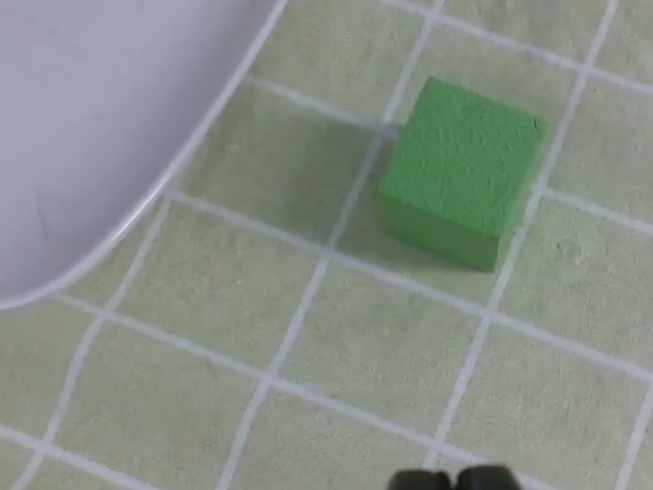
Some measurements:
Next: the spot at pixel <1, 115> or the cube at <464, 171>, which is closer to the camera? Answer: the cube at <464, 171>
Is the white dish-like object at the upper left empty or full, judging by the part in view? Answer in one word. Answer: Empty
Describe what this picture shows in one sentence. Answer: A green block sits on a pale green surface with a grid of white lines, with part of a smooth white dish-like object at the upper left and dark gripper tips at the bottom edge.
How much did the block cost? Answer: The photo doesn't show what the block cost, so I can't tell.
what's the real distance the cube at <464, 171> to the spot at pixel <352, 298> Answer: 52 millimeters
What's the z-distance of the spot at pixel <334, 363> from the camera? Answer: 297 millimeters
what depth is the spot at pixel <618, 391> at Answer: 288 millimeters
